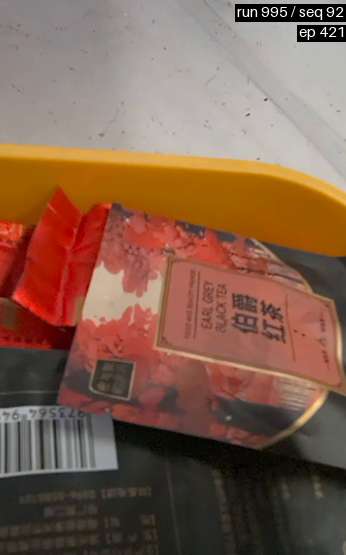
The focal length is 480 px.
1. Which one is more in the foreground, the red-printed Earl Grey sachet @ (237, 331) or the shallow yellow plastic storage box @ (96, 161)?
The red-printed Earl Grey sachet
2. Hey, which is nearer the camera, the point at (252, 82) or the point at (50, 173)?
The point at (50, 173)
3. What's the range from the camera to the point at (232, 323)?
0.130 meters
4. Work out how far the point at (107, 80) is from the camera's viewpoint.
0.294 meters
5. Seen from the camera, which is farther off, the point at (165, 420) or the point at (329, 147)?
The point at (329, 147)
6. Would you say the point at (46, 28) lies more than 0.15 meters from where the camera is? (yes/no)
Yes
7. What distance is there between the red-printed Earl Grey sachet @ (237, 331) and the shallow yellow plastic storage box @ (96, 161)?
0.071 meters
